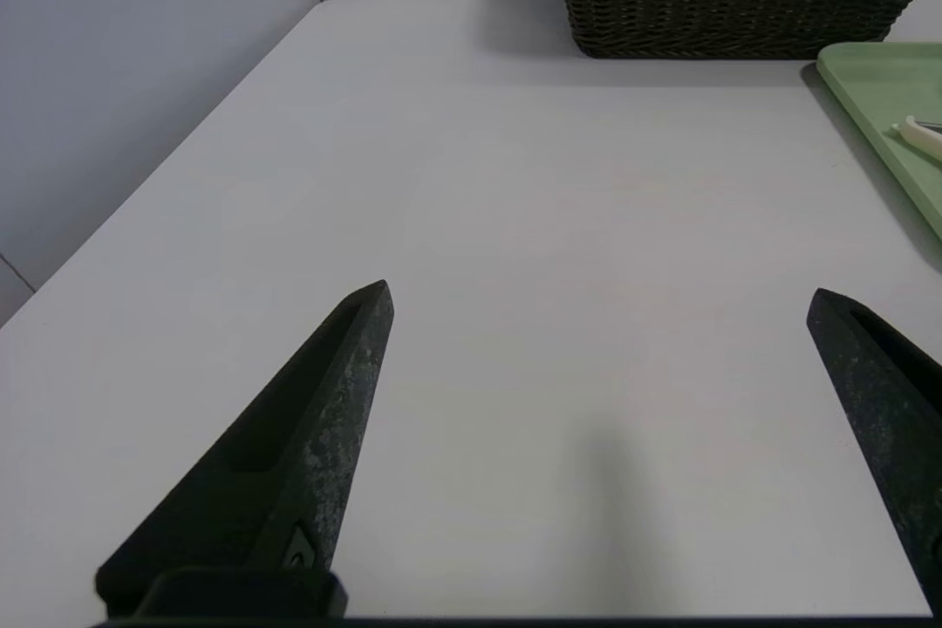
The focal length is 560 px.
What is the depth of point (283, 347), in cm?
23.0
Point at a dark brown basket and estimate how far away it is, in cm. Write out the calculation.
Location: (693, 29)
Edges: (572, 29), (888, 29)
Span in the image = 888 − 572 = 316 px
Real span ≈ 23.1 cm
Depth = focal length × real span / span in the image = 560 × 23.1 / 316 = 40.9 cm
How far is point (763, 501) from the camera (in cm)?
18.1
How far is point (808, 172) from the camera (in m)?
0.315
